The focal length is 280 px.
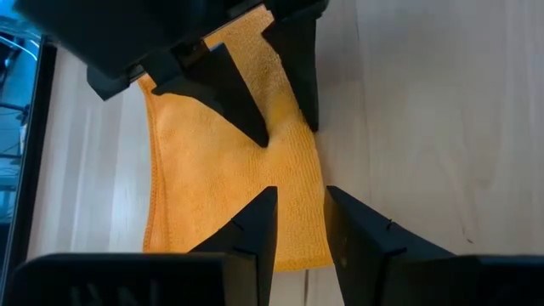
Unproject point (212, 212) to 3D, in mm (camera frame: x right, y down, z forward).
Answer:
(-47, 43, 210)

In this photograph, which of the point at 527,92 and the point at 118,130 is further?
the point at 118,130

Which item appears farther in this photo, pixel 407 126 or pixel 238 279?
pixel 407 126

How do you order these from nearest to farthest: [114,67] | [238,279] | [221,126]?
[238,279] → [114,67] → [221,126]

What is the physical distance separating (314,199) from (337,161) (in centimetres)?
2.6

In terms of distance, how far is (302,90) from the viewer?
0.537ft

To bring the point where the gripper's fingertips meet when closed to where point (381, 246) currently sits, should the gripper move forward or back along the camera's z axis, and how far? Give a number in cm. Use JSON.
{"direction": "back", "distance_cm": 4.6}

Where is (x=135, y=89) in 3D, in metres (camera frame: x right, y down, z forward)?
(-0.158, -0.075, 0.311)

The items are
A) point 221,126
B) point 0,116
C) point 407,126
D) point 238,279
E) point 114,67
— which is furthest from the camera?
point 0,116

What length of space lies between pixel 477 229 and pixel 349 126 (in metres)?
0.081

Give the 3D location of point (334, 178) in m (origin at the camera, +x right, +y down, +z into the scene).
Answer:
(0.036, 0.014, 0.165)

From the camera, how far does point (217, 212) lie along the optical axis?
0.680 feet

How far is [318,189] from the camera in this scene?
164 mm

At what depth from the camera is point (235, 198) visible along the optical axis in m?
0.200

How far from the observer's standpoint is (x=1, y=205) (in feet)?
7.988

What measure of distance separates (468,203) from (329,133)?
8.0 centimetres

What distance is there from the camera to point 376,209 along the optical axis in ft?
0.489

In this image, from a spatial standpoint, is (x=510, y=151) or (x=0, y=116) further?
(x=0, y=116)

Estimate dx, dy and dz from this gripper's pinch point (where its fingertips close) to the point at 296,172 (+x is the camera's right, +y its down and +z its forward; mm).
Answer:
(4, -9, 64)

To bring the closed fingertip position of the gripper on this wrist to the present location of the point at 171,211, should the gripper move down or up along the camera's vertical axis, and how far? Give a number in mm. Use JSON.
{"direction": "down", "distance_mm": 29}

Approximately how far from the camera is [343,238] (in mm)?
78

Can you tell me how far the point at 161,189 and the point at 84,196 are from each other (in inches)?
6.49

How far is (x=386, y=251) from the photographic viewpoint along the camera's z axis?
6.1 cm

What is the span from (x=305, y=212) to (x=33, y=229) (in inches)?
18.36

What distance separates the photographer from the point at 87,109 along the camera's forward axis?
1.233 ft

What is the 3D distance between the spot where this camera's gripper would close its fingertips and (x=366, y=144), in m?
0.069

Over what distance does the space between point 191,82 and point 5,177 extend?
11.455ft
